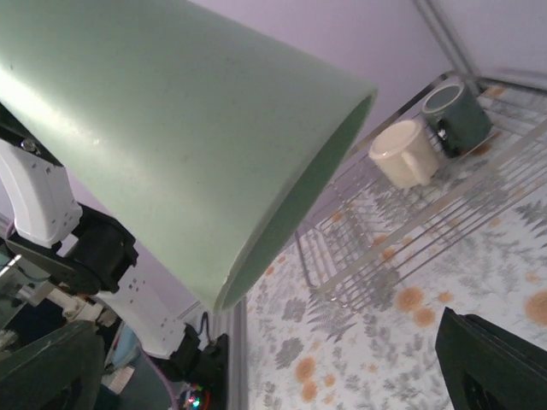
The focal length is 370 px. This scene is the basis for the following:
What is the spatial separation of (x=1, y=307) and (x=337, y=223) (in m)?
0.958

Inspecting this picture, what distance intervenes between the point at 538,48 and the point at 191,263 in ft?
2.272

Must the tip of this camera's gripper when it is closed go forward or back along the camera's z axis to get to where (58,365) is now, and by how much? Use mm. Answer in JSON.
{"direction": "back", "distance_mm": 19}

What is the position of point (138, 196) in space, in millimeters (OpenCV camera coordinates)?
(-35, -2, 94)

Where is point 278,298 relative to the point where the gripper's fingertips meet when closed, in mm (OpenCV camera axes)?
(8, 160, 669)

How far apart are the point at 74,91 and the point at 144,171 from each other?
0.032 metres

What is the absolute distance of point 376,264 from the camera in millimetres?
629

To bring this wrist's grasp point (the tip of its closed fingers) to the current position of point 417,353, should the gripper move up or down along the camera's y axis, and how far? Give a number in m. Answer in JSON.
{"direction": "down", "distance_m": 0.153}

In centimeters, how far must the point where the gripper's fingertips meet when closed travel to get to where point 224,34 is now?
8.2

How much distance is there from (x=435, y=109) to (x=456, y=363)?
0.598 meters

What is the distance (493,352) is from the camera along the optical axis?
7.8 cm

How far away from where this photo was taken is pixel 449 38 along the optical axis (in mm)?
753

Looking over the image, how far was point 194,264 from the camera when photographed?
0.090m

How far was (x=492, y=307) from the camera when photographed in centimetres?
43.6

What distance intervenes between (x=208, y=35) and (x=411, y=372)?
0.472m

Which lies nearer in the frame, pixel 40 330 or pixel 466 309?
pixel 466 309

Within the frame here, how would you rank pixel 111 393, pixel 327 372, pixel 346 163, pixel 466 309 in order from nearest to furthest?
1. pixel 466 309
2. pixel 327 372
3. pixel 346 163
4. pixel 111 393

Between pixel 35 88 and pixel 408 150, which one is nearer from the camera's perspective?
pixel 35 88

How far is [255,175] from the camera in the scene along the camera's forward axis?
0.079m

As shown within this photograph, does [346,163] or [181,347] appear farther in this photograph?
[346,163]

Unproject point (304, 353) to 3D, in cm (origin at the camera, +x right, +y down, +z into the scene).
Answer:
(5.1, 24.4, 60.1)

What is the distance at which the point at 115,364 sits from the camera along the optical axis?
41.36 inches

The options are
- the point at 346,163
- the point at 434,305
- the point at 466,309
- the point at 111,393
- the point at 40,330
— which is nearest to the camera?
the point at 466,309

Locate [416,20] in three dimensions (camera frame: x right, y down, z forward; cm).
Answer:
(29.1, -37.4, 74.7)

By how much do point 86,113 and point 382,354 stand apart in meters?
0.500

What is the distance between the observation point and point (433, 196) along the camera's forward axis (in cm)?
64.4

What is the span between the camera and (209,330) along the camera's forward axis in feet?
2.841
